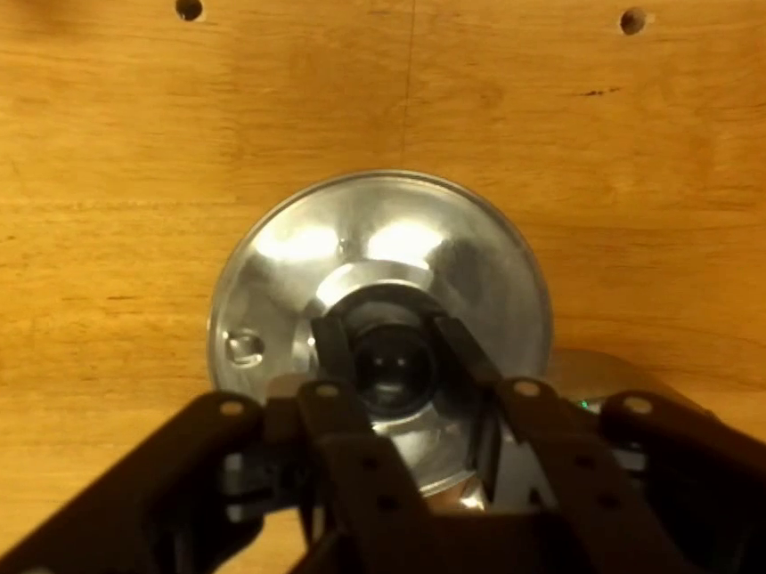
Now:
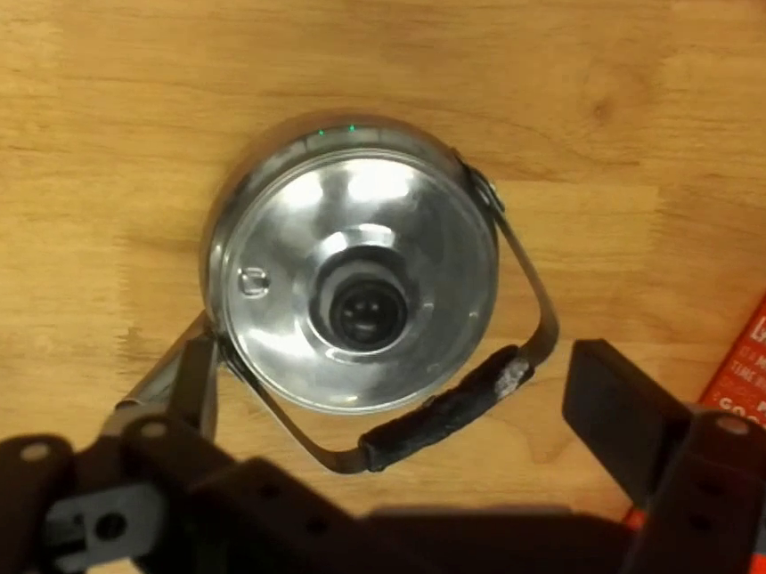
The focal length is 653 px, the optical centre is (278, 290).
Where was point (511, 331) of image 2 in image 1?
hidden
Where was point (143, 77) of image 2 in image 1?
hidden
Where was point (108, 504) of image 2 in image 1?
on the gripper
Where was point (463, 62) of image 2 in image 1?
[686, 281]
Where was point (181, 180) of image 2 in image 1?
hidden
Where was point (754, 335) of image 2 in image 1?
out of view
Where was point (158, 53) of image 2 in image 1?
hidden
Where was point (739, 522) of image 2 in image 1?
on the gripper
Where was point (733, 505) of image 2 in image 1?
on the gripper
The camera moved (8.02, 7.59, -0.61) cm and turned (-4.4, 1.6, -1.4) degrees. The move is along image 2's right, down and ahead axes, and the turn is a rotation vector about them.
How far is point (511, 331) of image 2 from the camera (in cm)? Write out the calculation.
Same point in image 1: hidden, so can't triangulate
Depth by eye ≈ 32.1 cm
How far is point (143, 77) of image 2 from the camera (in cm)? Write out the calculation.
Same point in image 1: hidden, so can't triangulate
Depth by eye ≈ 27.3 cm
